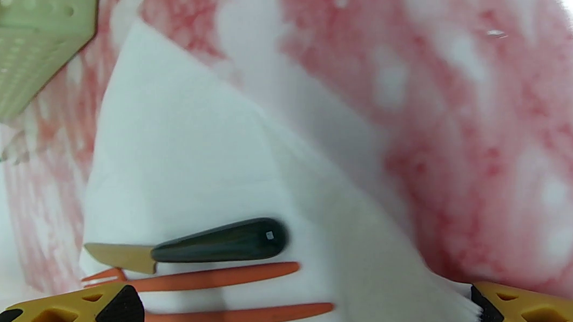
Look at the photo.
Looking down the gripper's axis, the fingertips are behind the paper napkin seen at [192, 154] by 0.071 meters.
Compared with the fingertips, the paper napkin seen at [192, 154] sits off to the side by 0.036 meters to the left.
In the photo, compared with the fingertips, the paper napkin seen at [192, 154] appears higher.
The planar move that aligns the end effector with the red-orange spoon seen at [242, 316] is 0.016 meters to the left and 0.049 meters down.
